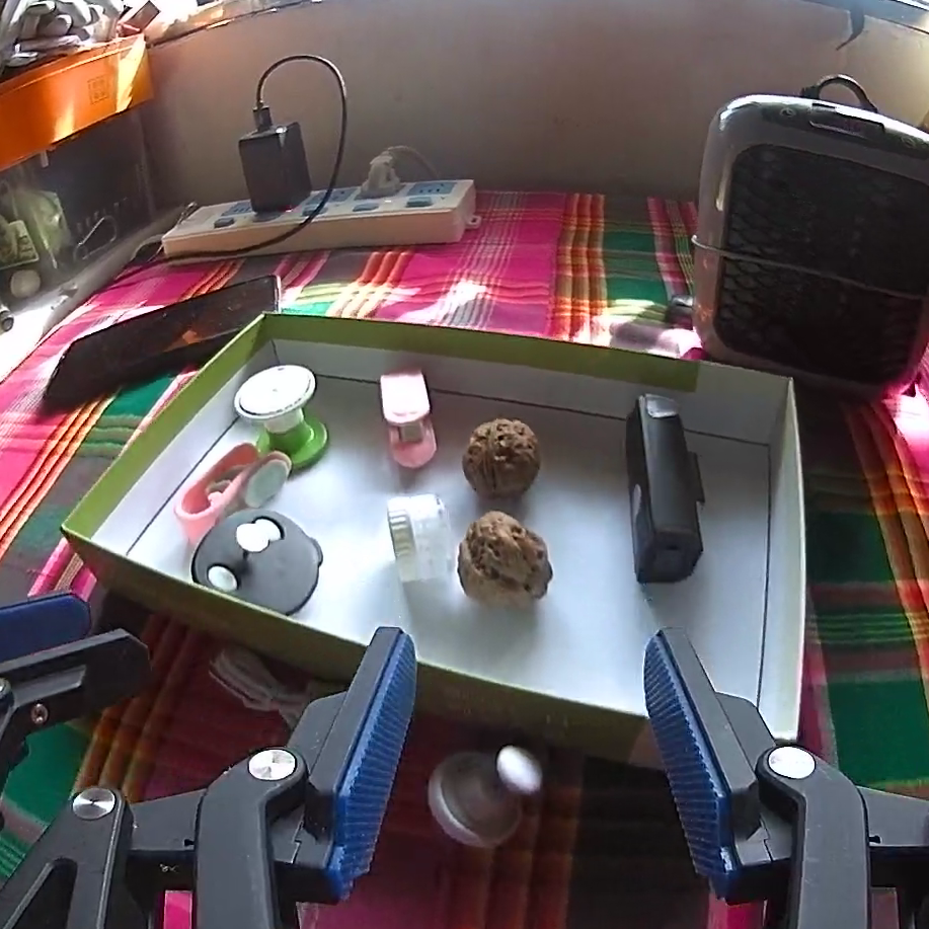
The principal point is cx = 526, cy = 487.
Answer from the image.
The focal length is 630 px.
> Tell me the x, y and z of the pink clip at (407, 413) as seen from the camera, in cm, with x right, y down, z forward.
[-4.3, -2.7, 22.9]
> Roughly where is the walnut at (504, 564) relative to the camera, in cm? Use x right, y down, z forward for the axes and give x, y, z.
[-0.6, 2.2, 17.9]
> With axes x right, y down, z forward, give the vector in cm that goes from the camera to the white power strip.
[-6.5, -18.9, 39.7]
